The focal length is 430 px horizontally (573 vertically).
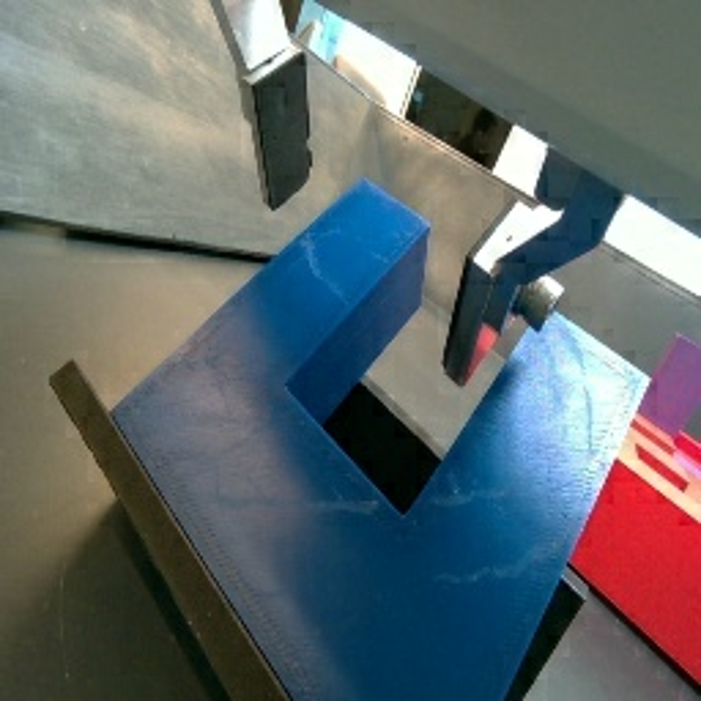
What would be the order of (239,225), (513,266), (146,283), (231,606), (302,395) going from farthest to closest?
(239,225), (146,283), (302,395), (513,266), (231,606)

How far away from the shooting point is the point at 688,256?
0.701 meters

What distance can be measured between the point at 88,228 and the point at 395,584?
8.88 inches

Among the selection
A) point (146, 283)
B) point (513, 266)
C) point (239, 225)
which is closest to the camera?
point (513, 266)

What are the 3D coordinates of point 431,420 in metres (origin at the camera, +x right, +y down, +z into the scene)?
(0.060, 0.036, 0.289)

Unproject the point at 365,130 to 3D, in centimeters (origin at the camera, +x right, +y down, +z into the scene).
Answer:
(3.1, -22.5, 58.2)

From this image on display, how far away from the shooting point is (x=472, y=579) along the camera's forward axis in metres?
0.129

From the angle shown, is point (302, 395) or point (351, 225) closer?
point (302, 395)

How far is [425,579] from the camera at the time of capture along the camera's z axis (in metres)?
0.128

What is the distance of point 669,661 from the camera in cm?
20.9

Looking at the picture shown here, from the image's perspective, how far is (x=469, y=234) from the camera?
555mm

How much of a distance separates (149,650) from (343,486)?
6.5 centimetres

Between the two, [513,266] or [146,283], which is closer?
[513,266]

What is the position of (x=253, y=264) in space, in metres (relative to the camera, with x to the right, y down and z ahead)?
(-0.074, -0.053, 0.353)

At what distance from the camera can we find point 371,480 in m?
0.146

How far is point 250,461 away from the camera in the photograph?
0.478ft

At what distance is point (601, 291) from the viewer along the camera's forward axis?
487 millimetres

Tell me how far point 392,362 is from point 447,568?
0.213 m

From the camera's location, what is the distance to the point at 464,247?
557mm

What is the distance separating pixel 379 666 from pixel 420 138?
0.567 metres

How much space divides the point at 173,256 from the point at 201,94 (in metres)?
0.116

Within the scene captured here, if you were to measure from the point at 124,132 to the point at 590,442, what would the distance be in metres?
0.290
